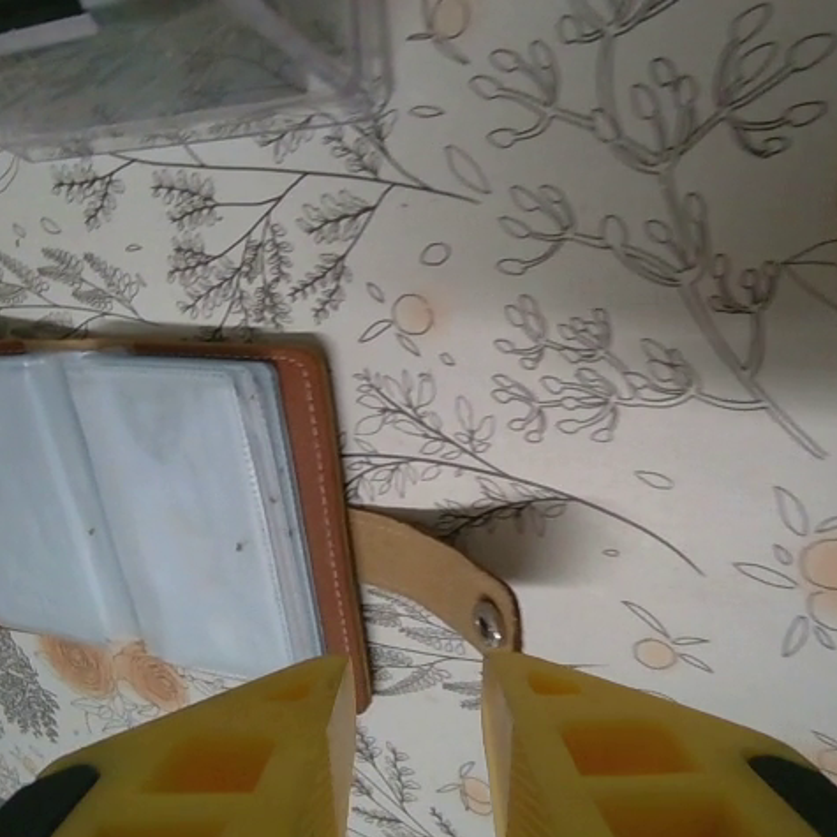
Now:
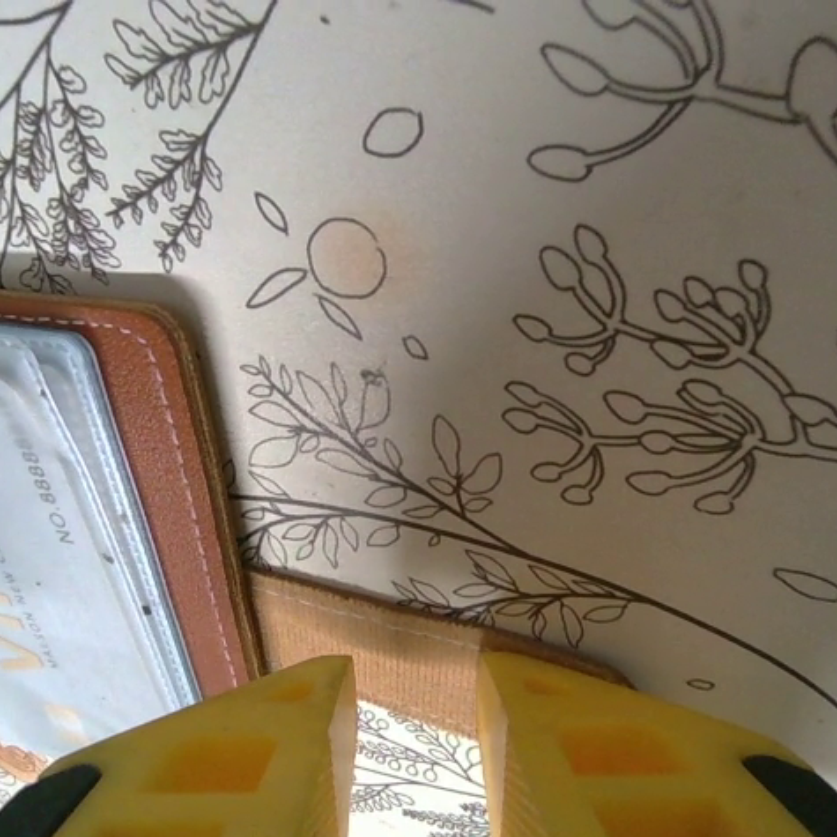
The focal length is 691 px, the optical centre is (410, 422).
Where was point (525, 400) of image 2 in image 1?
[503, 384]
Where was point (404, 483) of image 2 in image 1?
[442, 438]
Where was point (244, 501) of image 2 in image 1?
[350, 457]
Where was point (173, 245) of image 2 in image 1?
[322, 310]
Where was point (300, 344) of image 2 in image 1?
[387, 360]
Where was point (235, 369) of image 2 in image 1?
[350, 377]
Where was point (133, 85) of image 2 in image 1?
[309, 232]
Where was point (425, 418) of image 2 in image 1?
[453, 398]
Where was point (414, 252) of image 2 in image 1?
[446, 310]
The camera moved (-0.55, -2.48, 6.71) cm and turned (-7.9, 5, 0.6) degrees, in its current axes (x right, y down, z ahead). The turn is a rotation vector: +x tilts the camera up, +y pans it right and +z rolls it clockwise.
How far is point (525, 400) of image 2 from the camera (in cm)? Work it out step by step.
Same point in image 1: (503, 384)
Lens distortion: small
With the camera's turn undone = (503, 384) rotated by (7.9, -5, -0.6) degrees = (442, 287)
Parallax in y = 287 - 400 = -113 px
Pixels from centre = 287 - 422 = -135 px
Depth = (focal length × move down - pixels from centre × move ahead) / parallax = (691 × (-2.48) - (-135) × 6.71) / (-113) = (-1713.68 - (-905.85)) / (-113) = -807.83 / (-113) = 7.1 cm
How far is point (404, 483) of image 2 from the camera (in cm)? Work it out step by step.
Same point in image 1: (442, 438)
Lens distortion: small
With the camera's turn undone = (442, 438) rotated by (7.9, -5, -0.6) degrees = (381, 342)
Parallax in y = 342 - 483 = -141 px
Pixels from centre = 342 - 422 = -80 px
Depth = (focal length × move down - pixels from centre × move ahead) / parallax = (691 × (-2.48) - (-80) × 6.71) / (-141) = (-1713.68 - (-536.8)) / (-141) = -1176.88 / (-141) = 8.3 cm
